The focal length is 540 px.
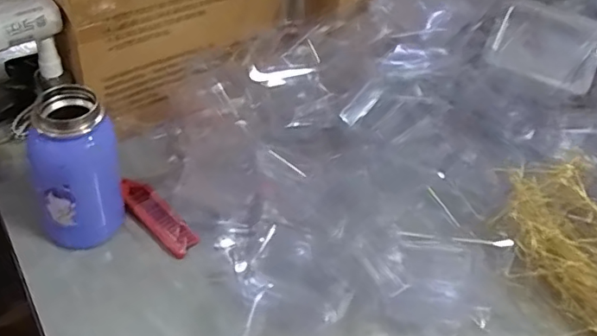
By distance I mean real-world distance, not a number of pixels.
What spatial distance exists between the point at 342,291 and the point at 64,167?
0.25 m

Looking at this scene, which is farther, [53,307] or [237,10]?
[237,10]

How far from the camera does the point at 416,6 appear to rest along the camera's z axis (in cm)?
62.4

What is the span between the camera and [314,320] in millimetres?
466

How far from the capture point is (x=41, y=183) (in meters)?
0.42

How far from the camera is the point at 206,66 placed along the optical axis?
614mm

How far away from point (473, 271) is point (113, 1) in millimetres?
414

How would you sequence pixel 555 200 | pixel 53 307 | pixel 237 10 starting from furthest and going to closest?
pixel 237 10 > pixel 555 200 > pixel 53 307

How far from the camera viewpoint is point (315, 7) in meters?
0.62

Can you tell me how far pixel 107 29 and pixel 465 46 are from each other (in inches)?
14.28

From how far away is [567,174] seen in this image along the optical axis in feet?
1.67

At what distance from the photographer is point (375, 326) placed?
1.553 feet

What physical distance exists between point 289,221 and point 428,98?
0.20m

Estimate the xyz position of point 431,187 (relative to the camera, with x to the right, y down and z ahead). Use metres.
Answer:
(0.120, 0.016, 0.540)

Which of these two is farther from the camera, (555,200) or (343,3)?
(343,3)

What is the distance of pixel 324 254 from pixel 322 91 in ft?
0.60

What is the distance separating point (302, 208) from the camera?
506 mm

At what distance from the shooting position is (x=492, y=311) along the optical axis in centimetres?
49.7

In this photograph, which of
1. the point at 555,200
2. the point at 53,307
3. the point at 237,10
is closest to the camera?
the point at 53,307

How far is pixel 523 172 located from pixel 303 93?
217 millimetres

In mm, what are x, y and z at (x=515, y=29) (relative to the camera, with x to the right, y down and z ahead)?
(216, -144, 584)

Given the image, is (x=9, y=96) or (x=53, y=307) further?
(x=9, y=96)

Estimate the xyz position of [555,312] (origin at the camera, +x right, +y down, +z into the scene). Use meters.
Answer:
(0.204, 0.114, 0.501)
